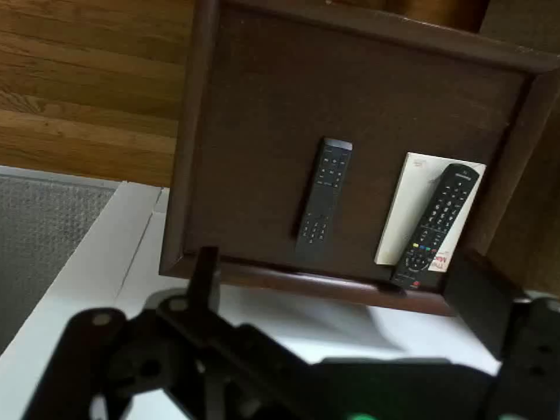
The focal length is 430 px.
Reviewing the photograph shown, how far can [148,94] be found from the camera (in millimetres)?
1243

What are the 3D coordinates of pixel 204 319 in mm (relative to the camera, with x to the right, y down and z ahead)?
(-19, 28, 108)

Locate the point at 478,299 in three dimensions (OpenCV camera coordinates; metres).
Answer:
(0.064, 0.029, 0.144)

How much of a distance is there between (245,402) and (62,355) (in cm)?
4.2

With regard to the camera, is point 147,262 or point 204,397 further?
point 147,262

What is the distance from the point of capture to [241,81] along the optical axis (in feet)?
1.908

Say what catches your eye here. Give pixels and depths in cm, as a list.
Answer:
- table [249, 145]: 61.7 cm
- black remote [434, 224]: 66.8 cm
- book [405, 204]: 67.7 cm
- grey remote [324, 195]: 64.1 cm

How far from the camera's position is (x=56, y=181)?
1271 millimetres

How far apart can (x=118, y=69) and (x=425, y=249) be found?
985 millimetres

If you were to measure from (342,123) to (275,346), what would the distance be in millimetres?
557

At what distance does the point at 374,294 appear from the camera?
0.717 m

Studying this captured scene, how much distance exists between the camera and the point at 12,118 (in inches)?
48.12

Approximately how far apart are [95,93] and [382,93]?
0.936m

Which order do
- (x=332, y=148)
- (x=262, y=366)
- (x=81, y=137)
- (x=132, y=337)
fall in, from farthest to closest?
(x=81, y=137) → (x=332, y=148) → (x=132, y=337) → (x=262, y=366)

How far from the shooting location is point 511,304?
0.129 m

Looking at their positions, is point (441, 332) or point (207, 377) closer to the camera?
point (207, 377)

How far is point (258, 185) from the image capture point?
2.105 ft

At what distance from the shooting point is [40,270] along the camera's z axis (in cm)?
136.0
